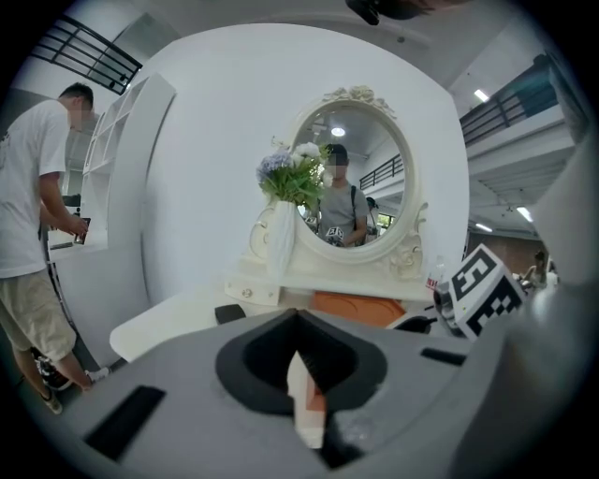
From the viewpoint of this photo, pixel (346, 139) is 48 centimetres away.
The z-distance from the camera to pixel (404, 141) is 41 centimetres.
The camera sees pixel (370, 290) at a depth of 38 centimetres.
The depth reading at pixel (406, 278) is 46 centimetres.
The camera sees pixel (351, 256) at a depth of 46 centimetres.
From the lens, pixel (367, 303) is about 34 centimetres away.
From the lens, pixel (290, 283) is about 37 centimetres away.
